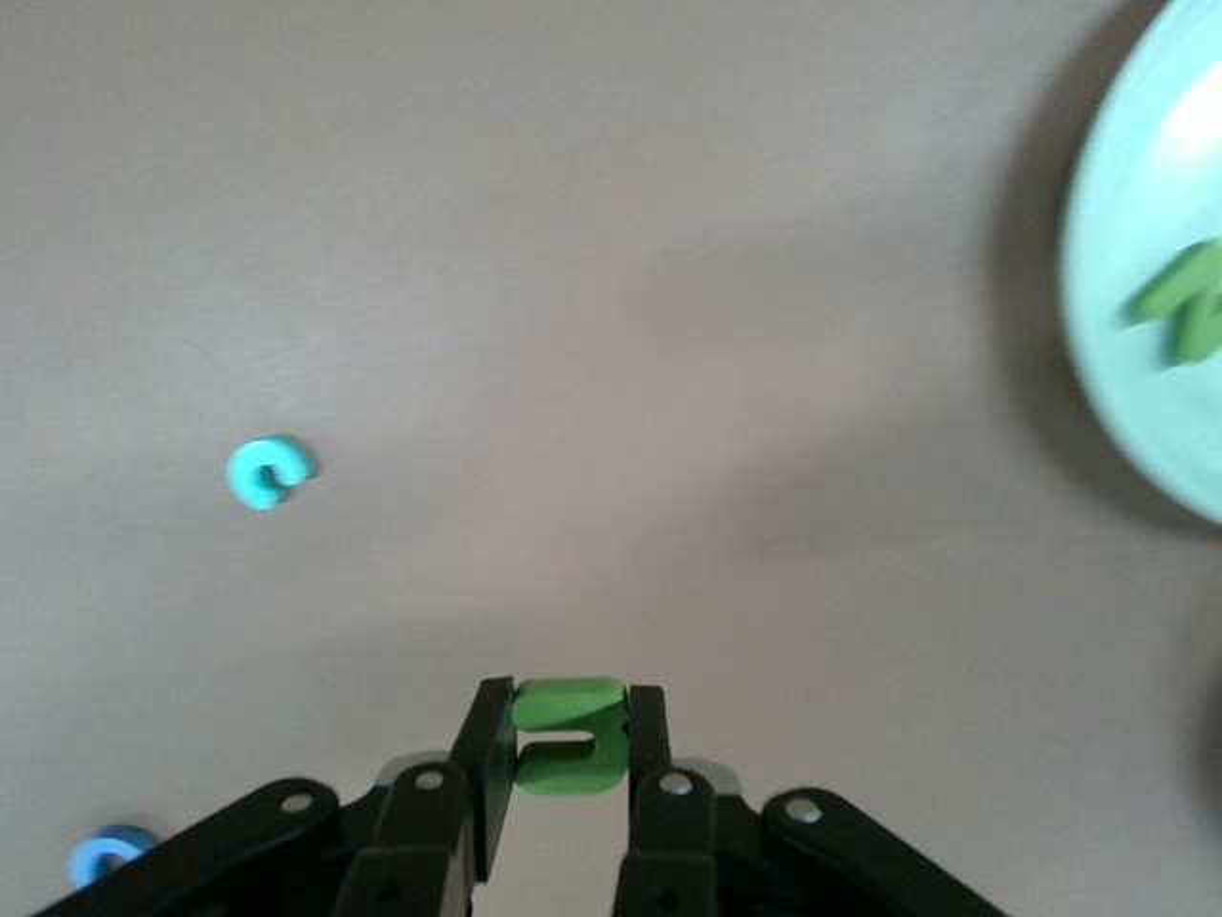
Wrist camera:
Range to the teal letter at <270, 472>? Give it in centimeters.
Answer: Approximately 26 centimeters
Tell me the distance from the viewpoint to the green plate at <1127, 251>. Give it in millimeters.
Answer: Approximately 230 millimeters
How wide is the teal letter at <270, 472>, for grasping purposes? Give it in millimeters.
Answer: Approximately 29 millimeters
